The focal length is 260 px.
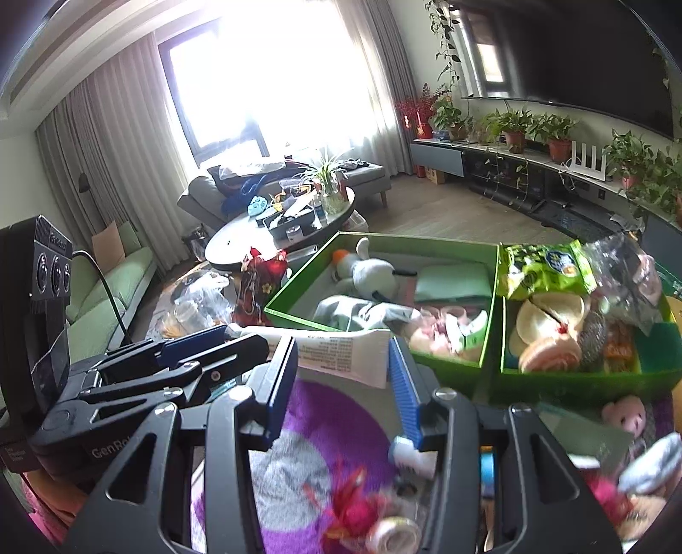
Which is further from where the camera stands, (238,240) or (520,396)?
(238,240)

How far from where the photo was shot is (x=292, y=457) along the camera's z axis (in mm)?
233

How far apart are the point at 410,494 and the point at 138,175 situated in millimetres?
2729

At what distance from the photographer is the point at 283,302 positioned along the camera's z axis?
361mm

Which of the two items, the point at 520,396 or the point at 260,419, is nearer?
the point at 260,419

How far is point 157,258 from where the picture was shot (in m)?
2.136

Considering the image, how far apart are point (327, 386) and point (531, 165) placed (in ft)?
5.200

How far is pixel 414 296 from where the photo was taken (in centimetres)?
34.8

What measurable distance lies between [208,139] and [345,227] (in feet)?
6.022

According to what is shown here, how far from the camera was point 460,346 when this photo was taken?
24.0 cm

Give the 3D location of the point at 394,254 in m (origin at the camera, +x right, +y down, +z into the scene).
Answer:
(0.082, -0.039, 0.414)

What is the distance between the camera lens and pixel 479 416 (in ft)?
0.198

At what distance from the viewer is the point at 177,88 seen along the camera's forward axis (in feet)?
5.037

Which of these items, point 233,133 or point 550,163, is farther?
point 233,133

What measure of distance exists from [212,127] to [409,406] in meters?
2.637

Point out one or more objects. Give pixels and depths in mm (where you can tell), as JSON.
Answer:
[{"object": "white plush toy", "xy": [371, 272], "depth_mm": 372}, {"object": "box", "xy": [298, 317]}, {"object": "tube", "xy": [341, 349]}]

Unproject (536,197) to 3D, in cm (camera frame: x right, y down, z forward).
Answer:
(115.7, -48.4, 120.5)

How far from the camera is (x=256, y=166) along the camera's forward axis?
155.4 cm
